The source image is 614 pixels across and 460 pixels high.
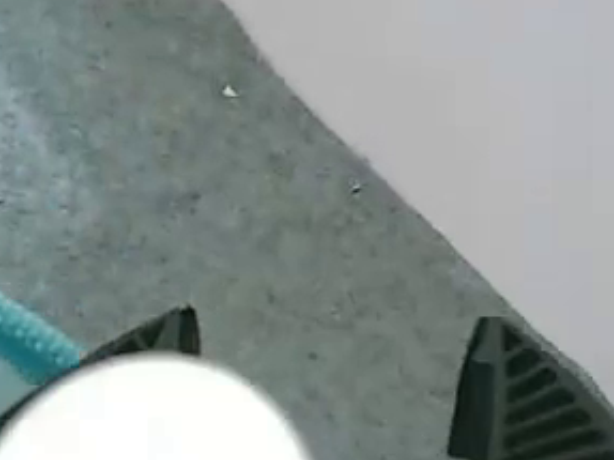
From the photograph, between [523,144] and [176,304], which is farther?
[523,144]

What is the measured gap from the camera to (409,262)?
1.496 ft

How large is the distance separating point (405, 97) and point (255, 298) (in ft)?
0.55

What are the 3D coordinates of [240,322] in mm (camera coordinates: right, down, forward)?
(-27, 37, 390)

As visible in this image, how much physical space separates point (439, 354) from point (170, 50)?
0.695 feet

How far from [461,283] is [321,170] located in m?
0.09

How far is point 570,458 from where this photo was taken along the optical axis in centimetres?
10.1

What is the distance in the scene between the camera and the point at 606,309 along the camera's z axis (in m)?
0.46

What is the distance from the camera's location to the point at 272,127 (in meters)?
0.49

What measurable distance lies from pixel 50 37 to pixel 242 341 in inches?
7.66

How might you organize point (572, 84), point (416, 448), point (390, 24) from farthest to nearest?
point (390, 24) → point (572, 84) → point (416, 448)

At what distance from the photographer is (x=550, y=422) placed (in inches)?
4.18

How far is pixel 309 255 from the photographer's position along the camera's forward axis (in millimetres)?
432

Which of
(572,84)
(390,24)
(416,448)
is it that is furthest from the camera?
(390,24)

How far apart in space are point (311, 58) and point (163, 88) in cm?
11.5

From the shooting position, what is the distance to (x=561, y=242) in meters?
0.46

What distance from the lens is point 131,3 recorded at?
0.52 metres

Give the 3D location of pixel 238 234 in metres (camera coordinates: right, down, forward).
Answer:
(-0.030, 0.002, 0.424)

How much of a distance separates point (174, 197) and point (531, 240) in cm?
17.6

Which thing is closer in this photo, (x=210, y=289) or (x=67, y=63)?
(x=210, y=289)

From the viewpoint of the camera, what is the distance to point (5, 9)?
0.47 metres

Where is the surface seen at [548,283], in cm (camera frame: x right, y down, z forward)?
(11.6, 2.5, 47.4)

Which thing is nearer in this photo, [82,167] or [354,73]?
[82,167]
